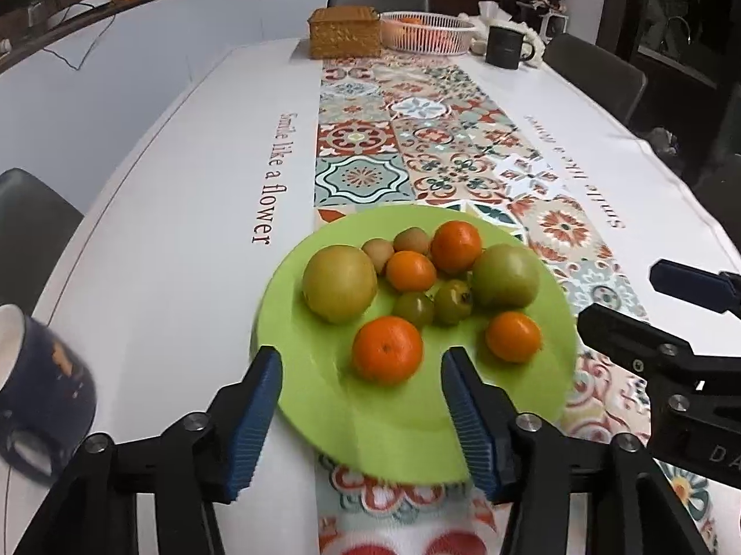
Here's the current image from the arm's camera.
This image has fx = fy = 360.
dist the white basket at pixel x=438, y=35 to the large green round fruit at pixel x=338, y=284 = 71.8 cm
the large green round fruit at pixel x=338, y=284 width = 4.9 cm
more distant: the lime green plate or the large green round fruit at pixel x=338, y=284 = the large green round fruit
